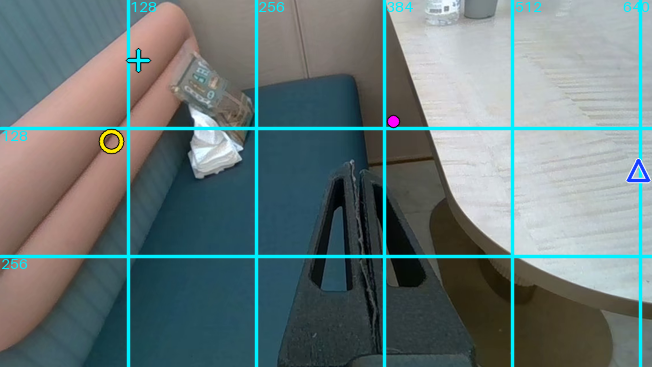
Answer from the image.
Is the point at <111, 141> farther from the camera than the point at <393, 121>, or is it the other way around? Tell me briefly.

That's the point at <393, 121>.

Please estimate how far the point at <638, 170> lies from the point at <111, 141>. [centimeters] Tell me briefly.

Estimated: 81.7 cm.

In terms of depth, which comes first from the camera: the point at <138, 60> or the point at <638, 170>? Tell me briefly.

The point at <638, 170> is the nearer one.

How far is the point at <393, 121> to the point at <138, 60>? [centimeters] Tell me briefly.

About 101.2 cm, straight-line.

